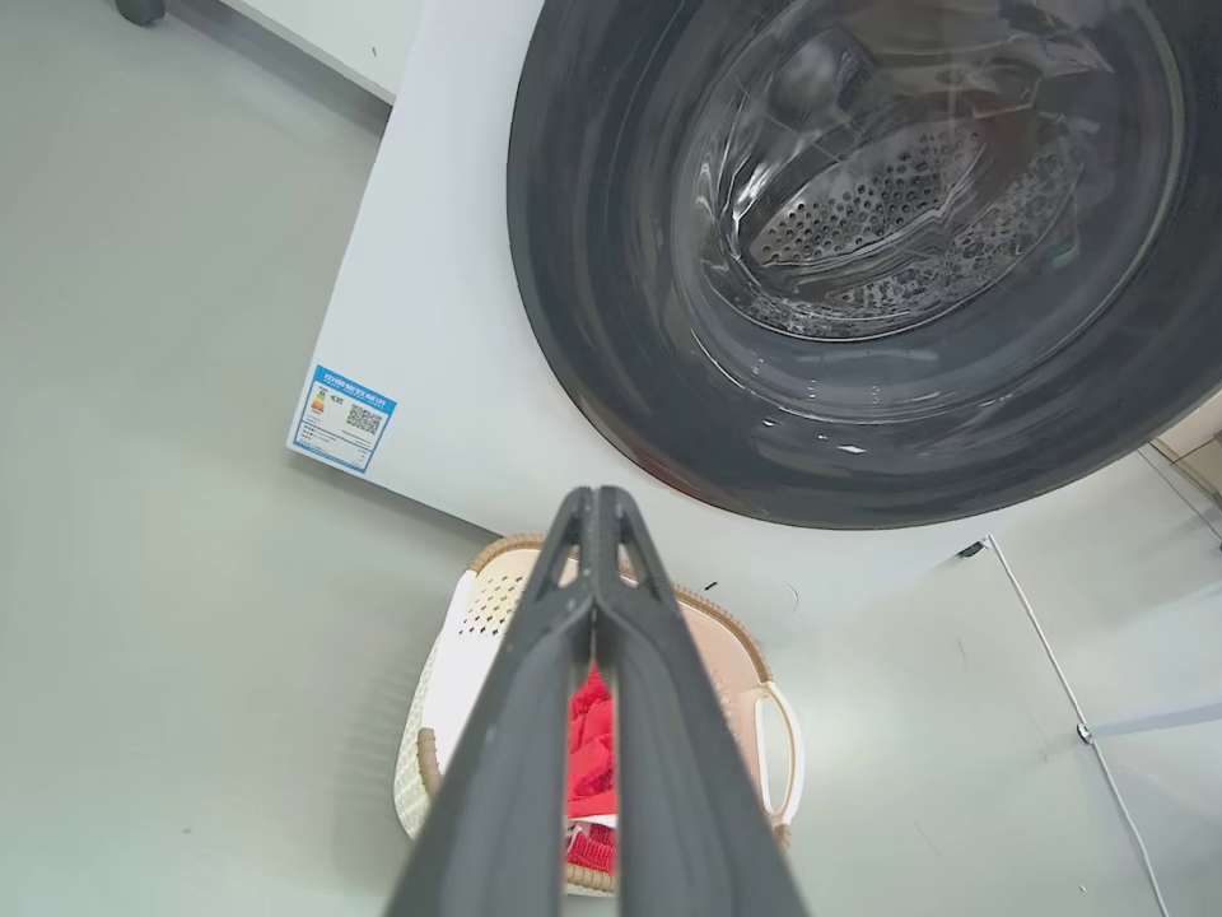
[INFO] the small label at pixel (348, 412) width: 6.7 centimeters
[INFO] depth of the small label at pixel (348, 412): 51.9 centimeters
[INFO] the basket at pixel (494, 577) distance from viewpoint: 49.5 centimeters
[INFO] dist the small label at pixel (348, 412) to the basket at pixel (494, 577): 18.8 centimeters
